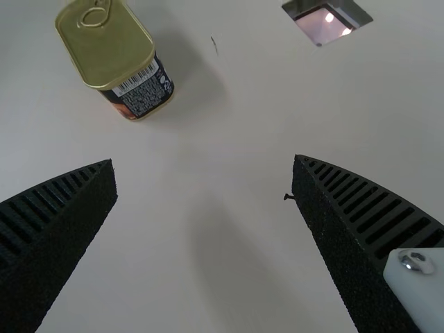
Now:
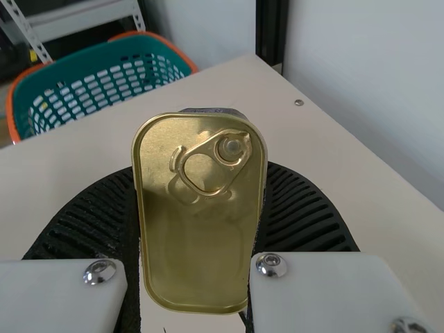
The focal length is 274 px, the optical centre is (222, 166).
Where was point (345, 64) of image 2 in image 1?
out of view
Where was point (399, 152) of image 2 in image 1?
out of view
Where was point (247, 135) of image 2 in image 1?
moved
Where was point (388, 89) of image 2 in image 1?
out of view
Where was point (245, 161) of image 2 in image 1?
moved
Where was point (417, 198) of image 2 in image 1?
out of view
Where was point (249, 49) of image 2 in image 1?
out of view
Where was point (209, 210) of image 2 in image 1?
moved
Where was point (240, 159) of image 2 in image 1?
moved
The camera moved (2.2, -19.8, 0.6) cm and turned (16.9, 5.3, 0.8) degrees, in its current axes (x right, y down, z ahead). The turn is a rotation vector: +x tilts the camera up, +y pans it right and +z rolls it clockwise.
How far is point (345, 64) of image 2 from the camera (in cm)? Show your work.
Same point in image 1: out of view, so can't triangulate
Depth by eye ≈ 40.6 cm
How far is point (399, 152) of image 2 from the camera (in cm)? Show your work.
Same point in image 1: out of view, so can't triangulate
Depth by eye ≈ 36.9 cm
